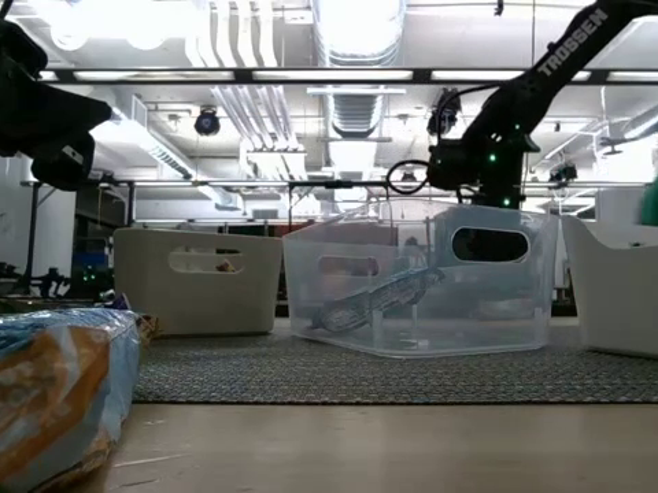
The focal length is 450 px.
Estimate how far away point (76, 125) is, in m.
0.36
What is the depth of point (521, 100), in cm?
57.7
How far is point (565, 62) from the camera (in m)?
0.55
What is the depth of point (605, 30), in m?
0.53
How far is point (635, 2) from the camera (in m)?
0.51
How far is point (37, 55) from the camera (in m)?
0.40
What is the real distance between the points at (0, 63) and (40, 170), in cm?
10.4
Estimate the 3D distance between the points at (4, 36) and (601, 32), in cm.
61.4
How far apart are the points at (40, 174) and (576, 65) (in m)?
0.61
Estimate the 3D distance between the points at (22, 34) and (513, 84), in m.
0.54
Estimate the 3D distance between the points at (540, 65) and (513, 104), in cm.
5.9
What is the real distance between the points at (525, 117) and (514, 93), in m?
0.03
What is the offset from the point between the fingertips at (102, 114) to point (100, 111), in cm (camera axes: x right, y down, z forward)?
0.1, -0.1, -0.4
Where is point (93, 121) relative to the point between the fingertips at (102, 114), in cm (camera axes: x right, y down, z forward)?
-0.5, 0.6, -0.3
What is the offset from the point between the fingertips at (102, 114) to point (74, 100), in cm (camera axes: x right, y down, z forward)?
-1.9, -0.9, -0.5
